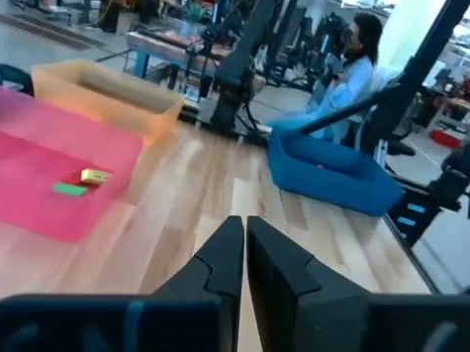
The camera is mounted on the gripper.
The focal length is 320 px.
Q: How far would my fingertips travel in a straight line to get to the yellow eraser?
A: around 384 mm
